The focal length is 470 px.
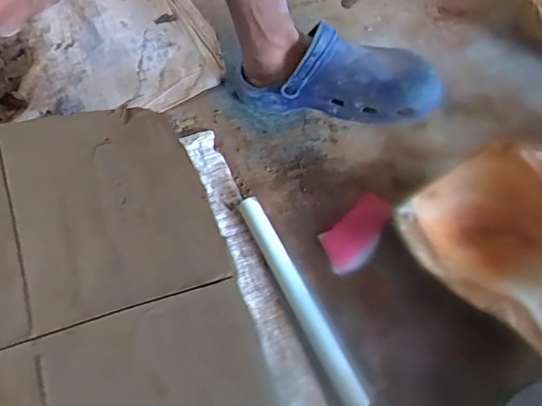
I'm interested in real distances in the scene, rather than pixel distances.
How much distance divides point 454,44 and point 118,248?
62.6 centimetres

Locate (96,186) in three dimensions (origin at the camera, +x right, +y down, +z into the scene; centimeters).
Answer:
(-16.2, -1.6, 41.9)

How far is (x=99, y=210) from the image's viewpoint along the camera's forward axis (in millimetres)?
406

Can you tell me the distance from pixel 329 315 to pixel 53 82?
51.1 cm

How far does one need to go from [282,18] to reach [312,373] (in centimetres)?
40.9

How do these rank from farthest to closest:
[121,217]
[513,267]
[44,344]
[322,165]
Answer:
[322,165] > [513,267] > [121,217] > [44,344]

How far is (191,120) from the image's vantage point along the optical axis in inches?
26.00

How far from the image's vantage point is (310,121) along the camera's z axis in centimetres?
67.2

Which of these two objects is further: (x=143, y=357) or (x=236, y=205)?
(x=236, y=205)

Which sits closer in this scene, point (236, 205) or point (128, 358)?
point (128, 358)

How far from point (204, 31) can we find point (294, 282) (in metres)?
0.423

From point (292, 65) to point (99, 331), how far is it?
15.77 inches

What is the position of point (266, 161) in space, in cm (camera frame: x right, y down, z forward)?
(-0.8, -5.8, 64.0)

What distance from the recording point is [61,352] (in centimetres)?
35.1

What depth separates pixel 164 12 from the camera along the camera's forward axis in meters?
0.732

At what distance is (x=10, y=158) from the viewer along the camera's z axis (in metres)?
0.421

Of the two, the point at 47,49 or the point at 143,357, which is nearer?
the point at 143,357

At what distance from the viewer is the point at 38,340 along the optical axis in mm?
352

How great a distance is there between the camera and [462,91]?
0.728m

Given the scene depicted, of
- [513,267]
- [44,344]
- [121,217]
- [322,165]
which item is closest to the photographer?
[44,344]

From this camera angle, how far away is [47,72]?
2.190 ft

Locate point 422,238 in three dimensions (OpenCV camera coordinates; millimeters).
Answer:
(169, 40, 537)

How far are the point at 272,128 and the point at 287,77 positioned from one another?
0.083 m
